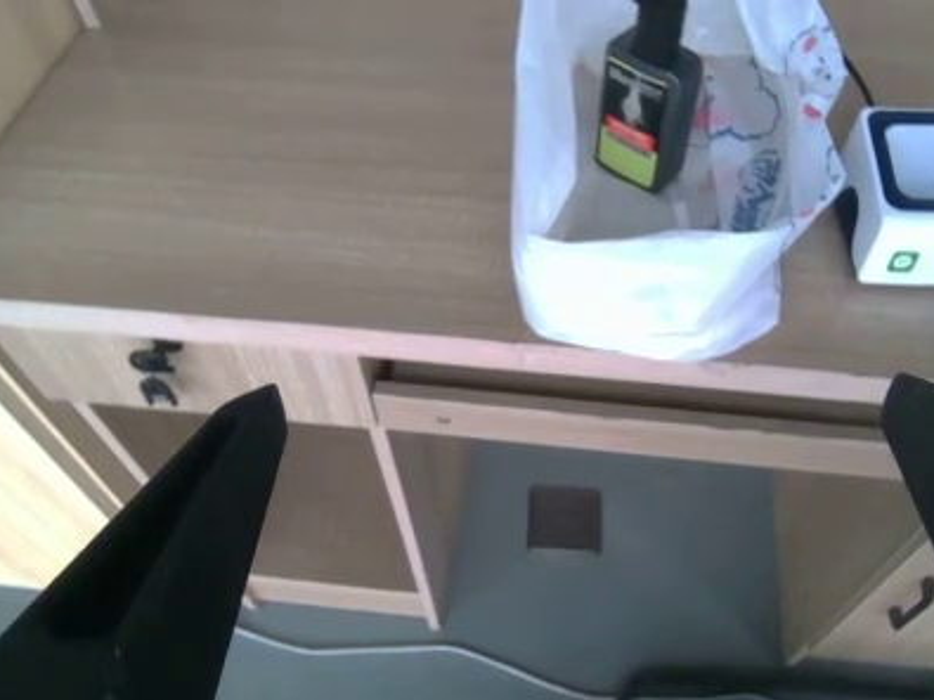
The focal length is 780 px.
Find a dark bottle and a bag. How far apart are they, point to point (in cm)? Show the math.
Dark bottle: pixel (653, 69), depth ≈ 49.8 cm
Bag: pixel (646, 270), depth ≈ 41.7 cm
Gap in the image plane ≈ 14.8 cm
Depth gap = 49.8 − 41.7 = 8.1 cm
Total distance = √(gap in the image plane² + depth gap²) = √(14.8² + 8.1²) = 16.9 cm
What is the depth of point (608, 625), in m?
1.127
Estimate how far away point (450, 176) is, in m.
0.586
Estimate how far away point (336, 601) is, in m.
1.103
